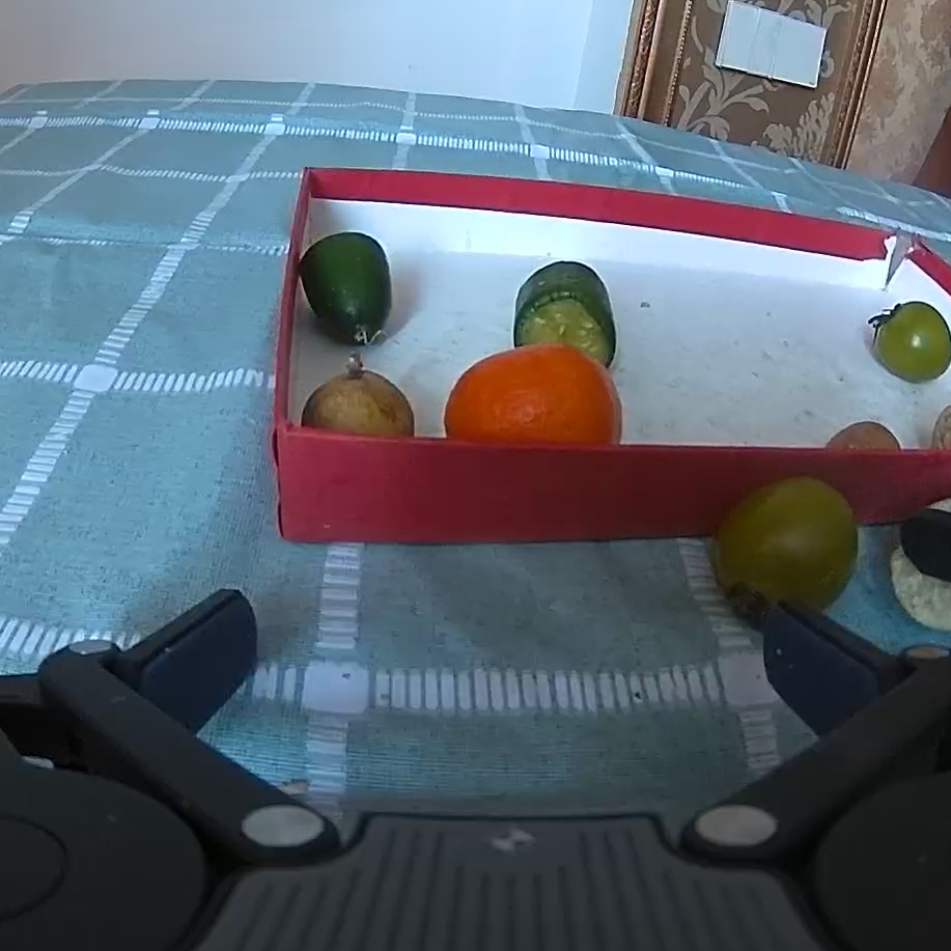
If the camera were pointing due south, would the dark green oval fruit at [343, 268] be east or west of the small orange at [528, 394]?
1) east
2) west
1)

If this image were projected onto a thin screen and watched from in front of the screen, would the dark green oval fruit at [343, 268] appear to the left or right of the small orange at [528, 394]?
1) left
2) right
1)

